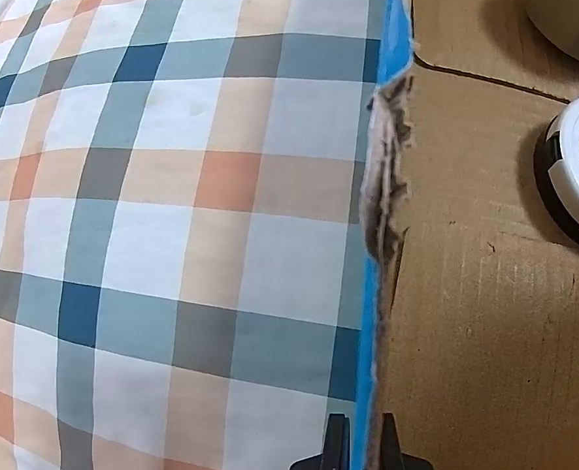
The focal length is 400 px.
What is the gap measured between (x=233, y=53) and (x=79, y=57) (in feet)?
0.394

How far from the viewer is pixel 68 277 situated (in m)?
0.195

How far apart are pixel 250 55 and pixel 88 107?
103 millimetres

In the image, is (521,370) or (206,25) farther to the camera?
(206,25)

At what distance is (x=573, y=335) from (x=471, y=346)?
0.162 feet

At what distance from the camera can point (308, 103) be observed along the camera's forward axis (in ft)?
0.632

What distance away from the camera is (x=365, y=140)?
0.186 meters

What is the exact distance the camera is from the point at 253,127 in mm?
195

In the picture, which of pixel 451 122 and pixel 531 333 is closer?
pixel 531 333

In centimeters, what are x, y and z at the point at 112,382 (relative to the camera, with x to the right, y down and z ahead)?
(-9.1, 6.8, 17.7)

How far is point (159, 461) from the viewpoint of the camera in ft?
0.538

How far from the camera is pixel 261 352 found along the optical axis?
16.8cm

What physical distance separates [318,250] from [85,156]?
147 mm

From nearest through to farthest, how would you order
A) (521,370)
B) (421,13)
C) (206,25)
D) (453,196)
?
(521,370) < (453,196) < (421,13) < (206,25)

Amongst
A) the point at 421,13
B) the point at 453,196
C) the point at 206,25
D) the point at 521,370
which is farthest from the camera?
the point at 206,25

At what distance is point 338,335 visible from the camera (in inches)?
6.42

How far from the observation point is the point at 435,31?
0.184m

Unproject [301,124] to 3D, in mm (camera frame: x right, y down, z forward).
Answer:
(5, -54, 190)

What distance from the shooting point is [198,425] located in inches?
6.49

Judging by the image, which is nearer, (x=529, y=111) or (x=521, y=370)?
(x=521, y=370)

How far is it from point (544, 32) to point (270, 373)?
0.221 meters

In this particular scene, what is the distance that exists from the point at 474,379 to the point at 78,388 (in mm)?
194

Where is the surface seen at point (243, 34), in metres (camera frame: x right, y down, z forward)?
(-0.030, -0.117, 0.212)
